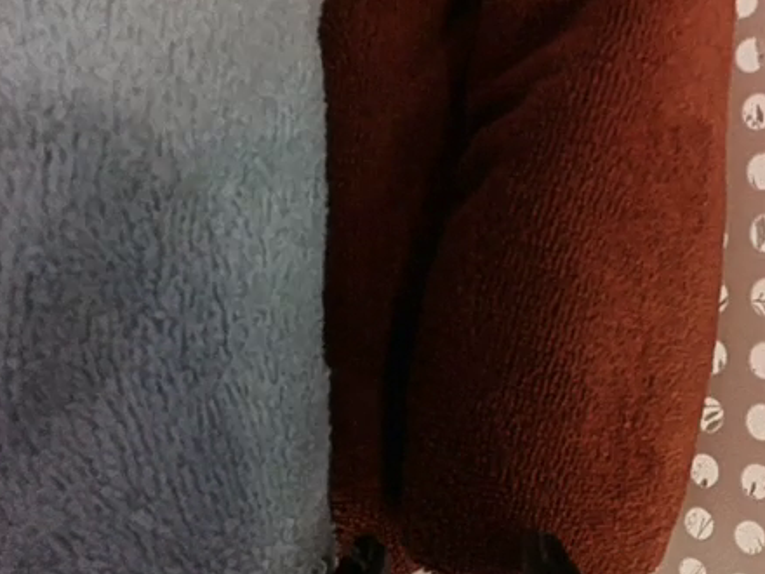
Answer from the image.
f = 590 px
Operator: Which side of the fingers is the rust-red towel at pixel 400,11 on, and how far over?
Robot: 0.012 m left
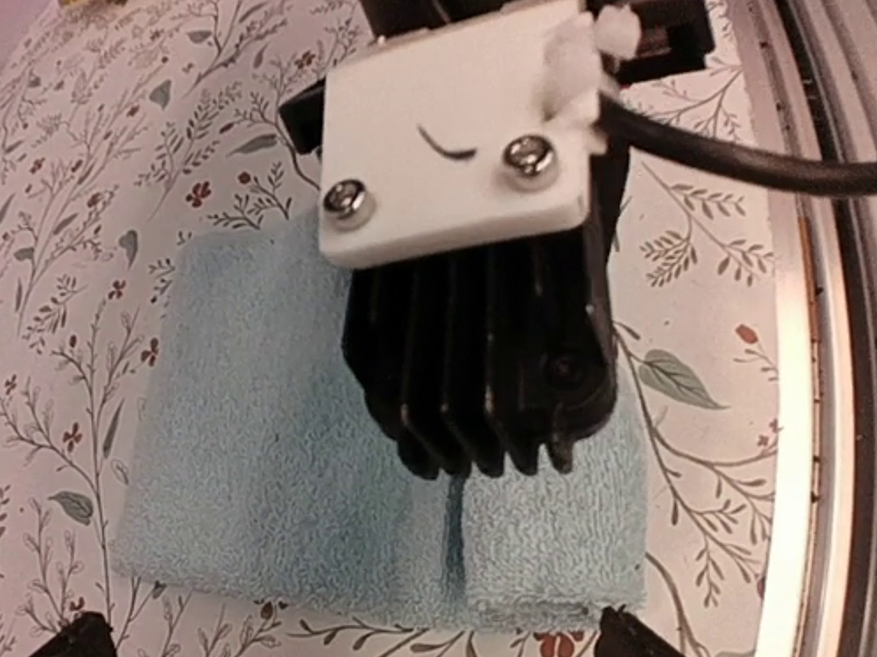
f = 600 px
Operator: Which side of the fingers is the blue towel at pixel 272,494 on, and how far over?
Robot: 0.030 m left
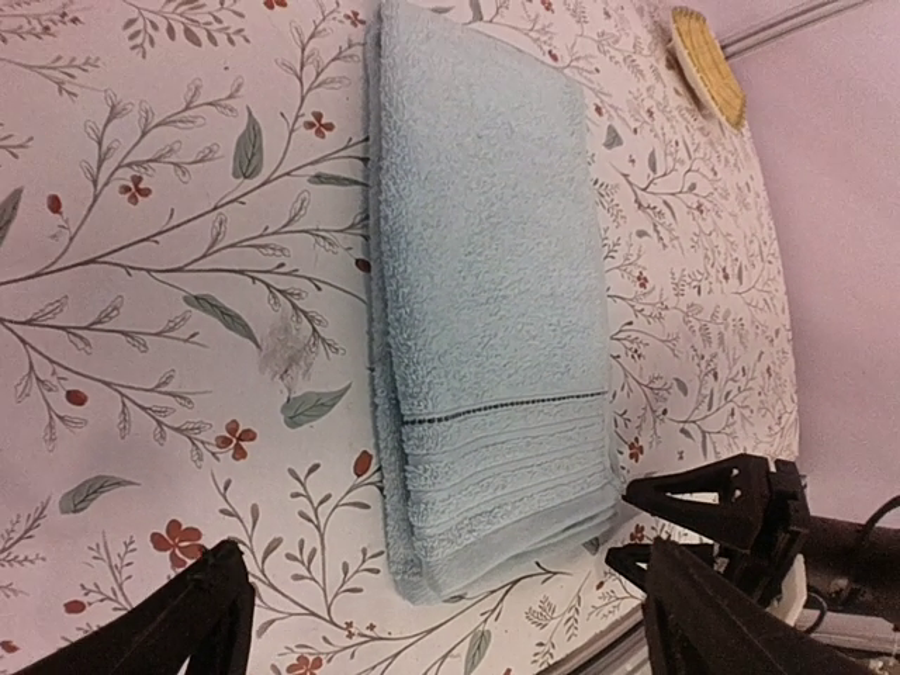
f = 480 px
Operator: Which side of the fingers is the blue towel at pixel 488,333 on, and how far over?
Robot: 0.019 m right
